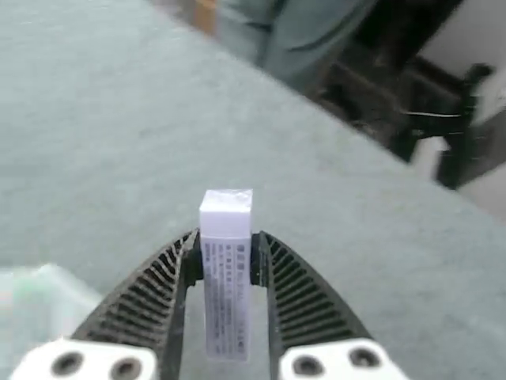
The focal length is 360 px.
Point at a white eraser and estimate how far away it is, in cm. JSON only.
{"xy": [225, 209], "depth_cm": 12.6}
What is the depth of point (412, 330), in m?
0.385
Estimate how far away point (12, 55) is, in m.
0.423
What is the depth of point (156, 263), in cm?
11.2
